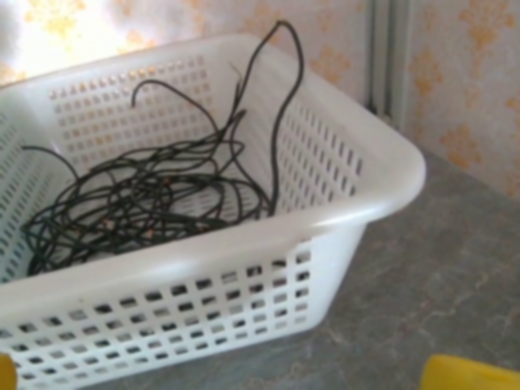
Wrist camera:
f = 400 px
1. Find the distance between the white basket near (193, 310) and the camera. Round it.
17 cm
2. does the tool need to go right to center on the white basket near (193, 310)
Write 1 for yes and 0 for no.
0
